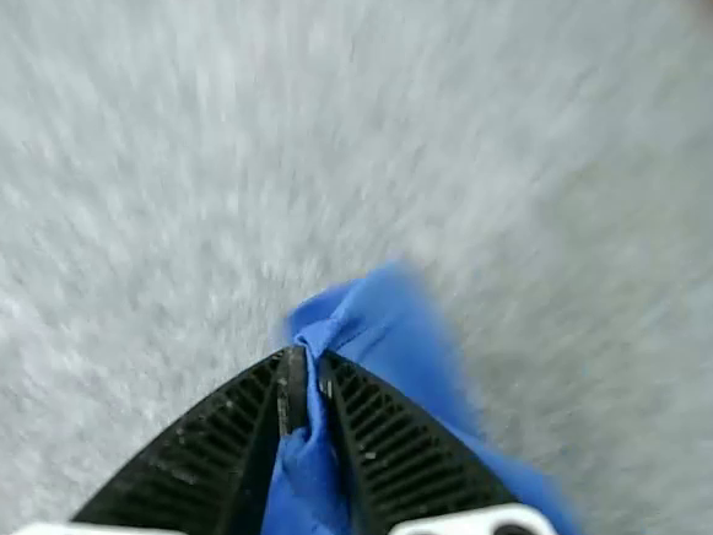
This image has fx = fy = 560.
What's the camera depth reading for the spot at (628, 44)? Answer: Roughly 271 millimetres
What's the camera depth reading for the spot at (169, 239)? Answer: Roughly 237 millimetres
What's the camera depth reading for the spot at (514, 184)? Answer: Roughly 260 millimetres
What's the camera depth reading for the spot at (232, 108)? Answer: Roughly 244 millimetres
